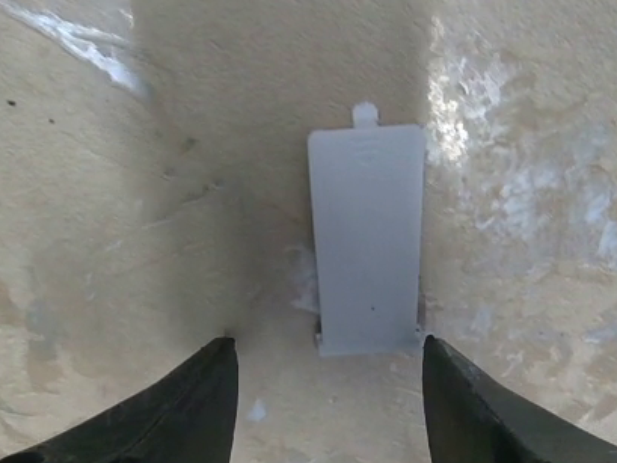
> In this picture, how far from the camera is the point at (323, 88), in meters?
0.119
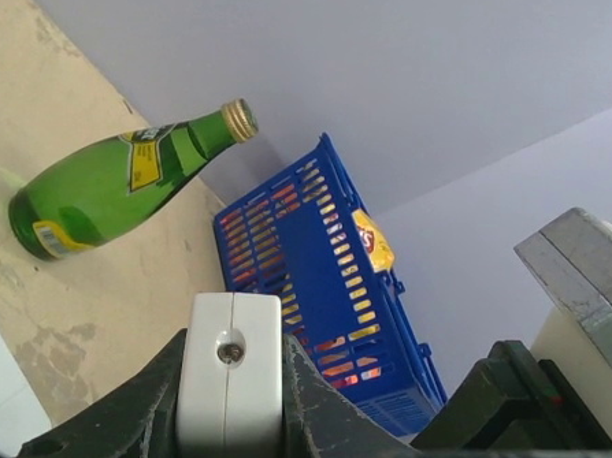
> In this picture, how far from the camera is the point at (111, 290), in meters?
0.455
